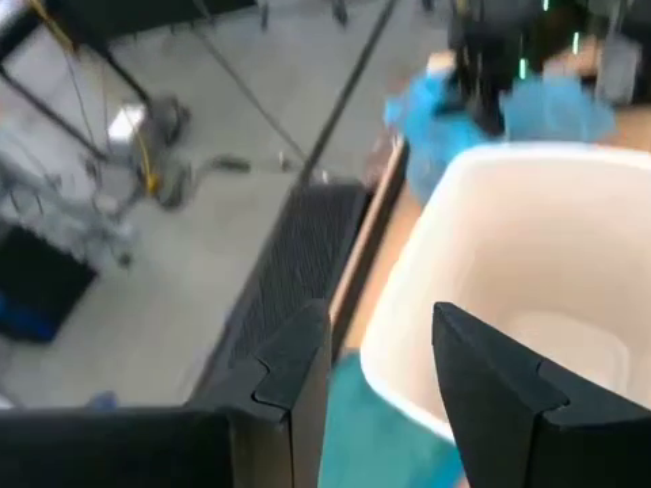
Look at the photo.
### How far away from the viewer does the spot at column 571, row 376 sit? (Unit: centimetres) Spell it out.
six centimetres

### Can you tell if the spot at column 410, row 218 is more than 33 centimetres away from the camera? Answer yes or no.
yes

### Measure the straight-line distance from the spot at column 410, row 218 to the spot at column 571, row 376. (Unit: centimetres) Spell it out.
sixty-seven centimetres

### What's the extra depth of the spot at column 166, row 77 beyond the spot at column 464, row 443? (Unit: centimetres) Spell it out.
three hundred forty-nine centimetres

